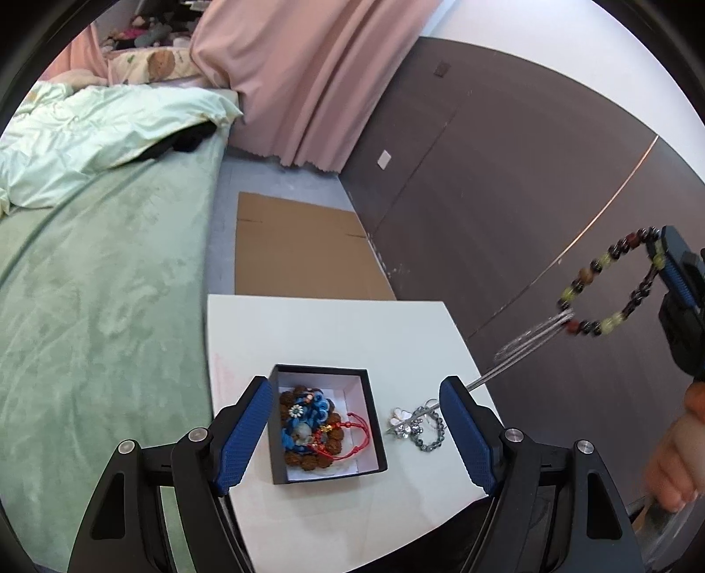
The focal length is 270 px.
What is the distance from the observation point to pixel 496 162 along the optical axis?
803 millimetres

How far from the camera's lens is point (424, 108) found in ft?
3.662

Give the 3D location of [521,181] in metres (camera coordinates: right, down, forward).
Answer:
(0.548, -0.353, 0.721)

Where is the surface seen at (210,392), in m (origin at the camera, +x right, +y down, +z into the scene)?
(-0.159, 0.115, 0.257)

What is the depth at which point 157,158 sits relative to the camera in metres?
0.467

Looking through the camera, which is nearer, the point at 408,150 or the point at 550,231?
the point at 550,231

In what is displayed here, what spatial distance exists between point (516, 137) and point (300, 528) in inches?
44.18

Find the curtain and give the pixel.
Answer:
[303,74]

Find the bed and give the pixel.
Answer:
(99, 309)

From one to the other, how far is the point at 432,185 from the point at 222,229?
910mm

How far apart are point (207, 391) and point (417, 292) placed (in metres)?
0.973

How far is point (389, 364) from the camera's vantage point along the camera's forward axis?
391 mm

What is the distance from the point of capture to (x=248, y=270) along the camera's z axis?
3.202 feet

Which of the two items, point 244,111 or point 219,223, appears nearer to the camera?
point 219,223

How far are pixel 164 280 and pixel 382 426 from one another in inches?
13.97

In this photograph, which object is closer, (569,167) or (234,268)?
(569,167)

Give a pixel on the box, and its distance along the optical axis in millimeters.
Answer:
(326, 423), 273 millimeters

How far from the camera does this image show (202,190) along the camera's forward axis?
0.481 m

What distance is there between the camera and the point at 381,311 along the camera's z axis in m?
0.458

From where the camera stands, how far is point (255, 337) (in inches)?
12.75

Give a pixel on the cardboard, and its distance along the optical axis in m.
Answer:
[299,246], 1.186 m

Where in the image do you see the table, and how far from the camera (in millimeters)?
(334,327), 392 millimeters
